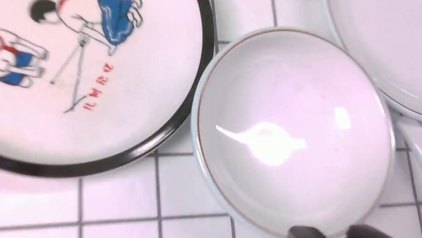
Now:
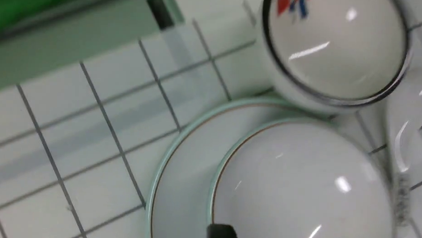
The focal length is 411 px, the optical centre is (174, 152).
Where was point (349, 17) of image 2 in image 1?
out of view
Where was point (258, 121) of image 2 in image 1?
out of view
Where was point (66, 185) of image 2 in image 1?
out of view
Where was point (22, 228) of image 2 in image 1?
out of view
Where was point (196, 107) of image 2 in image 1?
out of view
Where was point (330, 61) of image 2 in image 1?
out of view
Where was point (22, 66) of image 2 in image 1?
out of view
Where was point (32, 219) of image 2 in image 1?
out of view
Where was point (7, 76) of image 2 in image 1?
out of view
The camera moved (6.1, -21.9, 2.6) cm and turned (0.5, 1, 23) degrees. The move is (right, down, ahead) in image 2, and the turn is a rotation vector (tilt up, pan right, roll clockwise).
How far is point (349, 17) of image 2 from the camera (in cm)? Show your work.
Same point in image 1: out of view, so can't triangulate
Depth: about 31.9 cm
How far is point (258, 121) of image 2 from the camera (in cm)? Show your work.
Same point in image 1: out of view, so can't triangulate
Depth: about 31.0 cm
